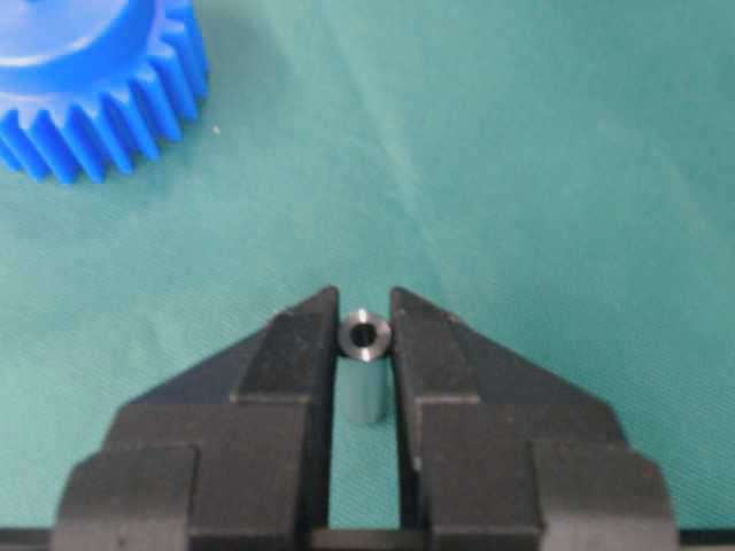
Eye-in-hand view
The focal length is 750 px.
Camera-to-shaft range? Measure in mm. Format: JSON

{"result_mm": 143}

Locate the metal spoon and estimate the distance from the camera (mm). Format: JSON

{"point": null, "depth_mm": null}

